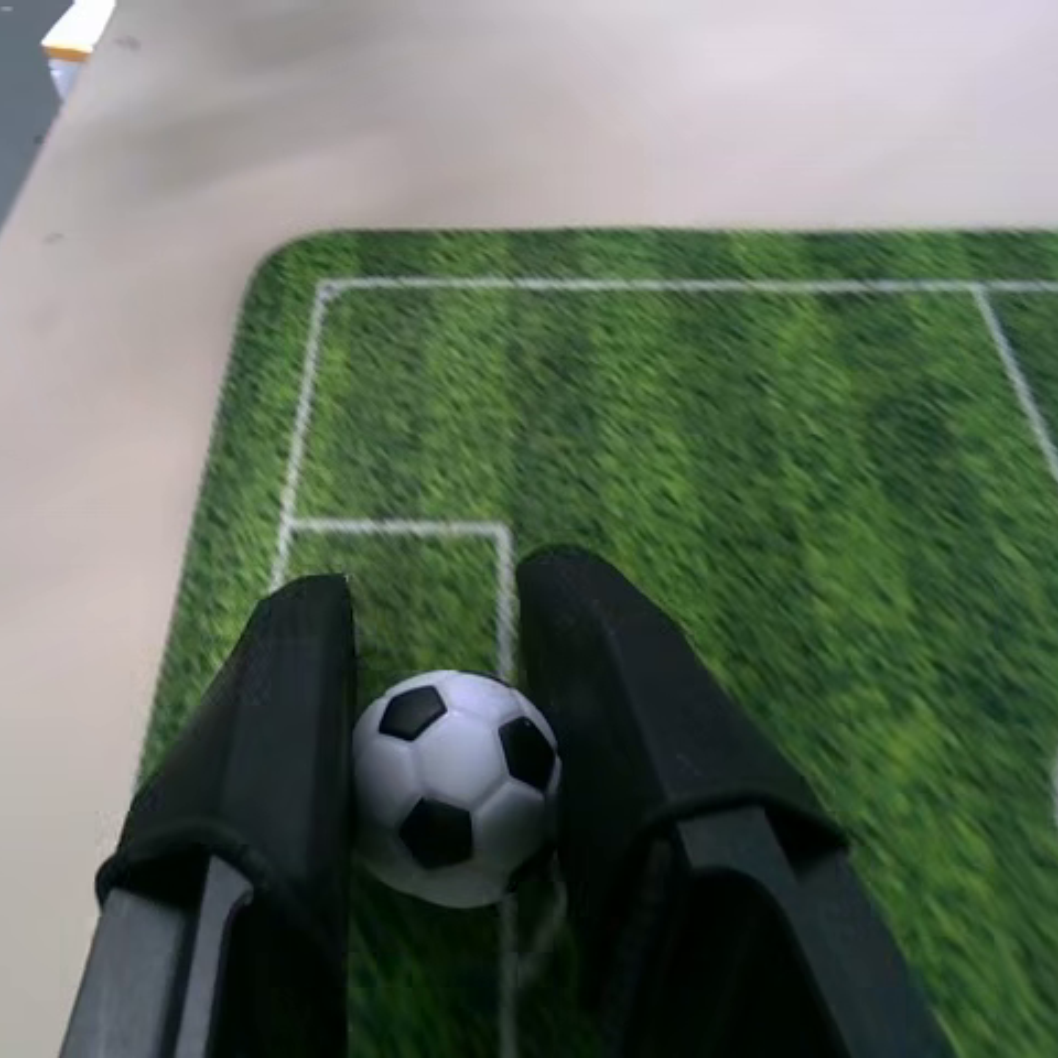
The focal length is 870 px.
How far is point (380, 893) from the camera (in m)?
0.095
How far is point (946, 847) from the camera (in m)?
0.095
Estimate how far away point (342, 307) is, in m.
0.149
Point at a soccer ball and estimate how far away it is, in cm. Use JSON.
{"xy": [455, 785], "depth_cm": 7.5}
